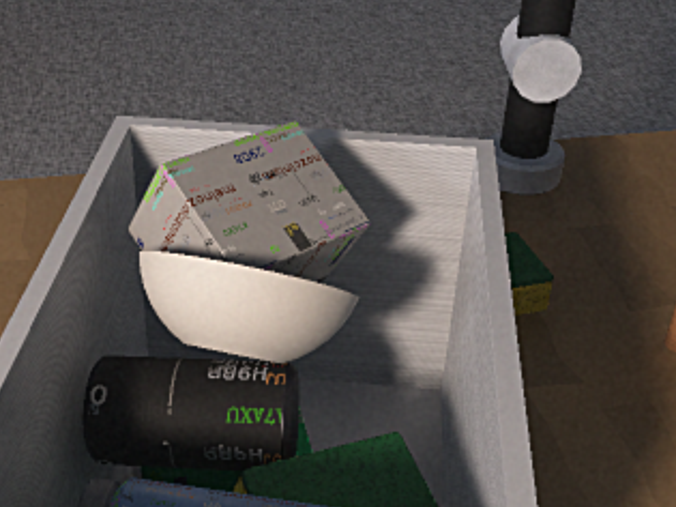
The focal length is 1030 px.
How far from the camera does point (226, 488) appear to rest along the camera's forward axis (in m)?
0.61

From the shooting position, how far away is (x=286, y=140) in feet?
2.08

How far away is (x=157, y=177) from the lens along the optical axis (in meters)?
0.59

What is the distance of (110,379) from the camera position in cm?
59.6

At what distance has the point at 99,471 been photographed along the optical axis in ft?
2.25

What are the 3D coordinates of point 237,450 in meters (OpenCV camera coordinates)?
(-0.058, 0.113, 0.588)

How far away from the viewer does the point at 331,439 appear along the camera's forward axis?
2.519 feet

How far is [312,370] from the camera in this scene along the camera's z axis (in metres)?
0.82

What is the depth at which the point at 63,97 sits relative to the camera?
2.84 m

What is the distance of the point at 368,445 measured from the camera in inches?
23.57
